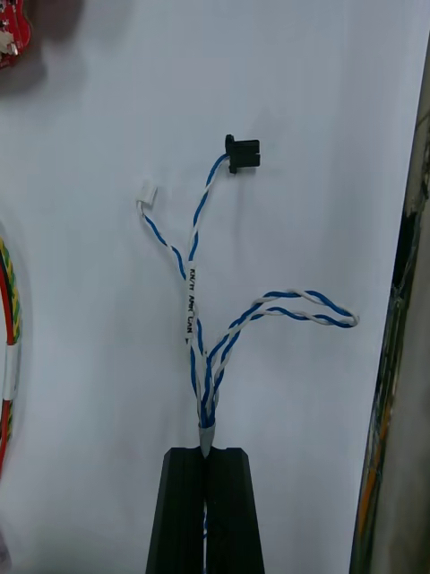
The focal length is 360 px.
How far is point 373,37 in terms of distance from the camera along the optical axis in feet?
0.36

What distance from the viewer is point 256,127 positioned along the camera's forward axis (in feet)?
0.38

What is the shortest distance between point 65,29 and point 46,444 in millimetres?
156

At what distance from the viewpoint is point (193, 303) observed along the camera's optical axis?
5.06 inches

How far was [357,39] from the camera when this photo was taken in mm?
109

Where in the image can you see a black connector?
(242,152)

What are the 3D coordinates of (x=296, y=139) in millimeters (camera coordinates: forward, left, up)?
(116, -29, 48)

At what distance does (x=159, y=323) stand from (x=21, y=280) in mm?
56

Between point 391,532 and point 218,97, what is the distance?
164mm

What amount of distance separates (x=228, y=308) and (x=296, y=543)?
0.10 m

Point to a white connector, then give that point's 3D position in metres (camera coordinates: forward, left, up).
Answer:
(147, 192), at (0.124, 0.021, 0.033)

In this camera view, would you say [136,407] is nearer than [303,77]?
No

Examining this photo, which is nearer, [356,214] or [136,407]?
[356,214]

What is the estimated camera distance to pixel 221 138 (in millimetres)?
118

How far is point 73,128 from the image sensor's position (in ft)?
0.41

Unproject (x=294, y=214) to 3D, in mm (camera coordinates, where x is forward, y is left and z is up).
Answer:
(120, -29, 24)

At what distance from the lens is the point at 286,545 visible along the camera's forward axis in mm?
142

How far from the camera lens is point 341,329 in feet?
0.41
